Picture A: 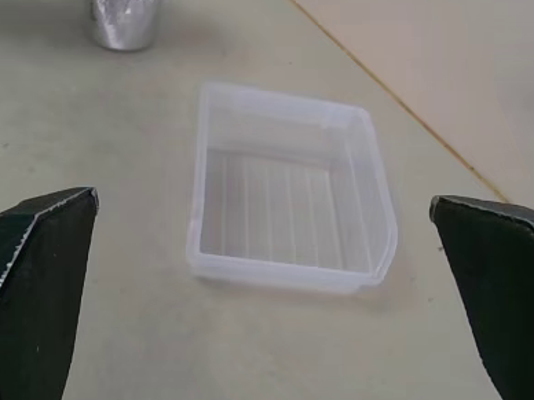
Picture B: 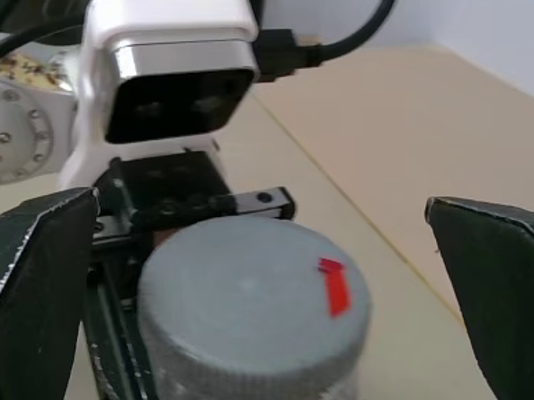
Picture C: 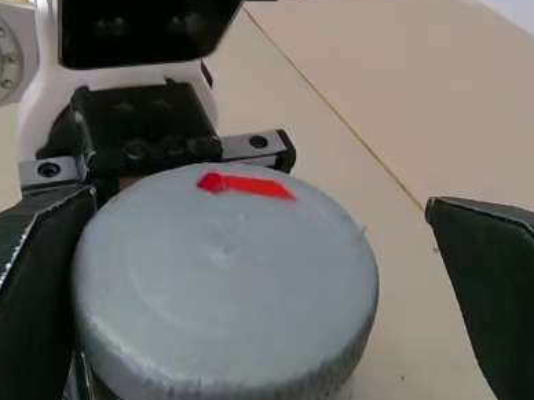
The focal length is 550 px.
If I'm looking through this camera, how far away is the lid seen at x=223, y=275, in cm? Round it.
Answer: 8 cm
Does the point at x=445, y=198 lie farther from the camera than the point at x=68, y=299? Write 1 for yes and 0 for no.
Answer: 1
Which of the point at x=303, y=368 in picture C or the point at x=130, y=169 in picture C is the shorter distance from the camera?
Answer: the point at x=303, y=368 in picture C
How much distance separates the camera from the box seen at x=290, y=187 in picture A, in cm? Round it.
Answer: 31 cm
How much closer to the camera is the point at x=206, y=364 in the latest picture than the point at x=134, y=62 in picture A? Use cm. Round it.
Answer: 27 cm
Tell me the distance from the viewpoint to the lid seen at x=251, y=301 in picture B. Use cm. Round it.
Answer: 12 cm
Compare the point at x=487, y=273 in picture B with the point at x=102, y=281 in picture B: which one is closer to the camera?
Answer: the point at x=487, y=273 in picture B
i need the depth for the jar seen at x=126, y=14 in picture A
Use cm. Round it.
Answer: 32 cm
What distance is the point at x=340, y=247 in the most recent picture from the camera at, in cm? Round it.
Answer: 9 cm
